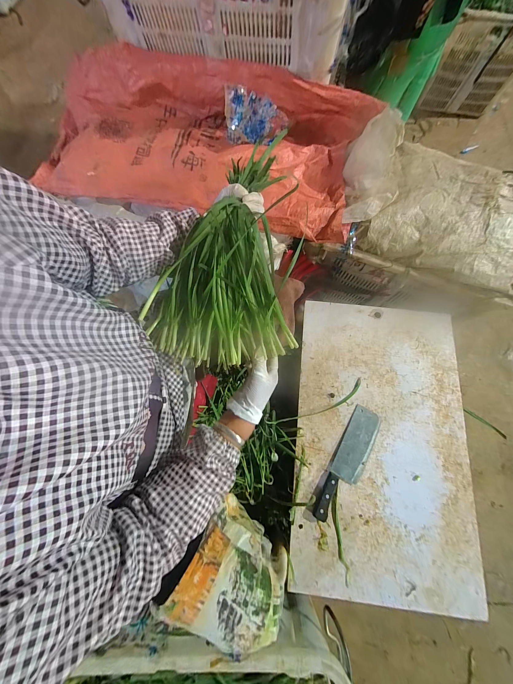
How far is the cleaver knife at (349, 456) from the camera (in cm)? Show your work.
Edge pixels: (371, 411), (320, 522)
Real size parallel to the image plane ≈ 28.4 cm
Size in pixels = √((371 - 320)² + (522 - 411)²) = 122 px
Focal length ≈ 240 px
Depth = focal length · real size / size in pixels = 240 · 28.4 / 122 = 55.9 cm
